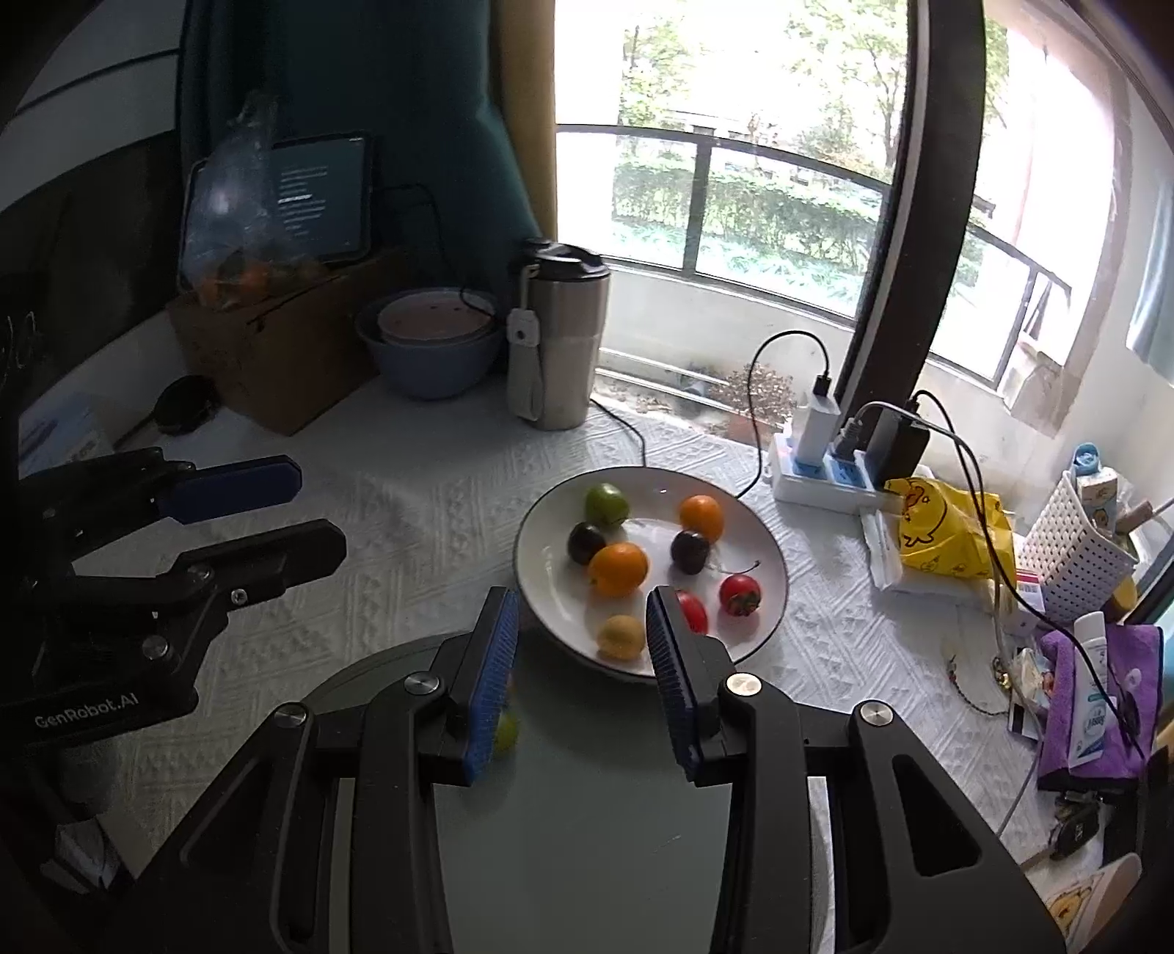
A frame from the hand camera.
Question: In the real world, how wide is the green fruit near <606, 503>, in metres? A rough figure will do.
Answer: About 0.03 metres, judging by the image.

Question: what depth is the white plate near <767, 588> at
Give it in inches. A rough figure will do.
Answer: Around 11 inches.

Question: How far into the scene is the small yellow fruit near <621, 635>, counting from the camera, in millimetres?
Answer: 233 millimetres or so.

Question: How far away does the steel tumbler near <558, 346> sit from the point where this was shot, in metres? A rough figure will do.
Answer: The camera is 0.36 metres from the steel tumbler near <558, 346>.

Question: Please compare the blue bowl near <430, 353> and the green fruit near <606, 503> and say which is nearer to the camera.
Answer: The green fruit is closest.

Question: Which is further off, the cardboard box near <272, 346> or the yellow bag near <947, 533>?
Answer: The cardboard box is farther.

